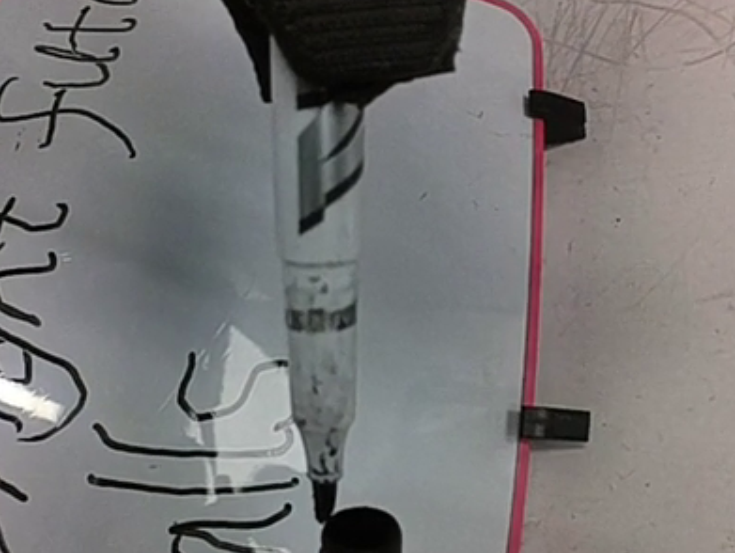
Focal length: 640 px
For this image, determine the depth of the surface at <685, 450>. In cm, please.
23.5 cm
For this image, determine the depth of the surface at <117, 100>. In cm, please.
24.5 cm
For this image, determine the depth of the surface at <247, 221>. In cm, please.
24.6 cm
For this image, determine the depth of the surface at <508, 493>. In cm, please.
24.9 cm
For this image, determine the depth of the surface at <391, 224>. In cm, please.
26.5 cm
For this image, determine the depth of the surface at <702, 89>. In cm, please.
28.4 cm
